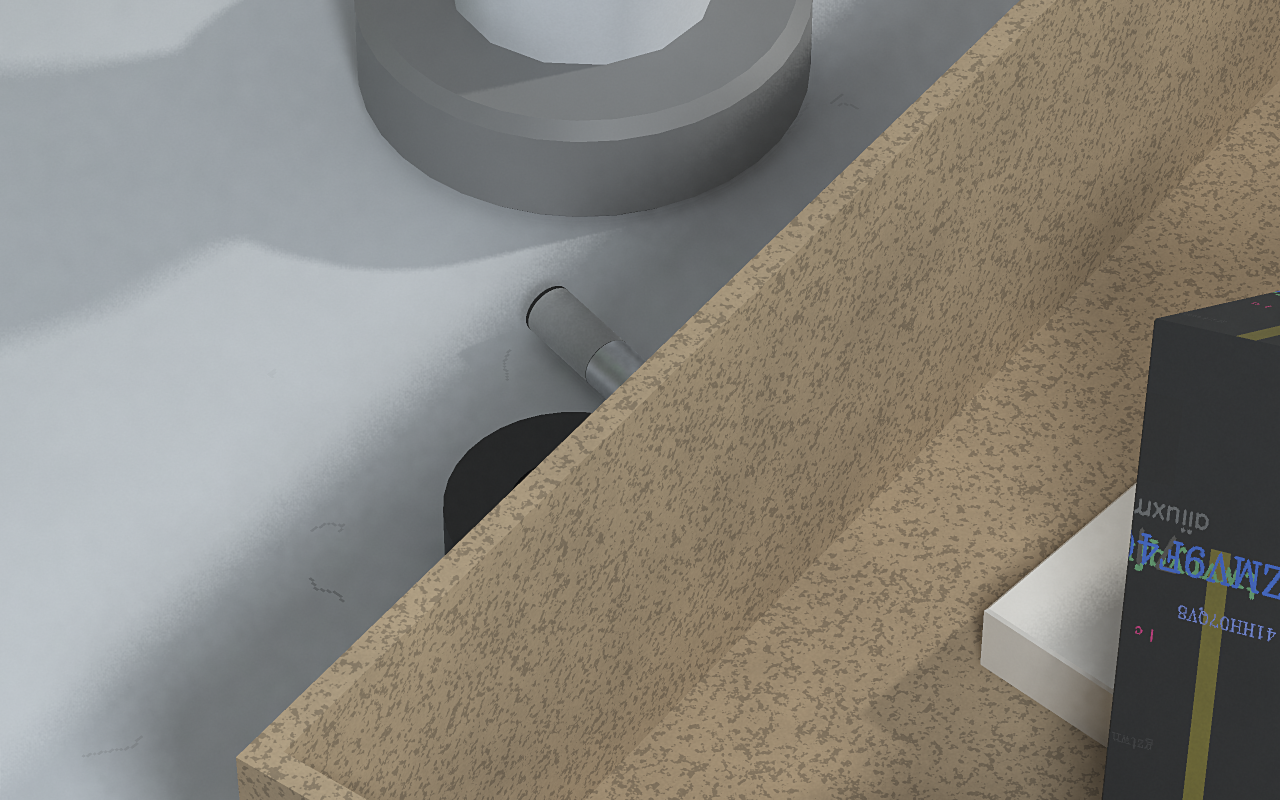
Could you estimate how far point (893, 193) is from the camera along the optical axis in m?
1.238

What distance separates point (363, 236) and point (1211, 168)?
0.231m

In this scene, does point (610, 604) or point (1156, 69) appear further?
point (1156, 69)

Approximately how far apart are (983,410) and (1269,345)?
0.731ft

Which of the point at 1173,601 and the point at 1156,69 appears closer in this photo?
the point at 1173,601

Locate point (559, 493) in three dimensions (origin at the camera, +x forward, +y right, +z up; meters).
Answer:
(1.155, -0.018, -0.021)

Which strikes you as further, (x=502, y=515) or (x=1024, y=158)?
(x=1024, y=158)

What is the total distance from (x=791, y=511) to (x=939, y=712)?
0.202 feet

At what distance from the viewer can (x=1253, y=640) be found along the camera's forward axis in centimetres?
112.8

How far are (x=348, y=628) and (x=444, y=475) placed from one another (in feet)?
0.189

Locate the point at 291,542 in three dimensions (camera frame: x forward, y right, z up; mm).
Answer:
(1305, -88, -36)

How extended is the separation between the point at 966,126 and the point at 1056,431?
0.351ft

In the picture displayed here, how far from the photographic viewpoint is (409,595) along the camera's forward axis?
3.703ft

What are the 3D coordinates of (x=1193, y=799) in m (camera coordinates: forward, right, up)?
(1.143, 0.123, -0.089)

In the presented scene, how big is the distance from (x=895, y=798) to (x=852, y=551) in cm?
8.2

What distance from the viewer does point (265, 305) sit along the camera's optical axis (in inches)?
53.75

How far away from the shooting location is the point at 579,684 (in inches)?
47.59

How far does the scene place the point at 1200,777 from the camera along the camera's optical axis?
1.141 m

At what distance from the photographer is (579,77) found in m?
1.377

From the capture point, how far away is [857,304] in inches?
49.15

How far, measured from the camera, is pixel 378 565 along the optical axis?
51.14 inches
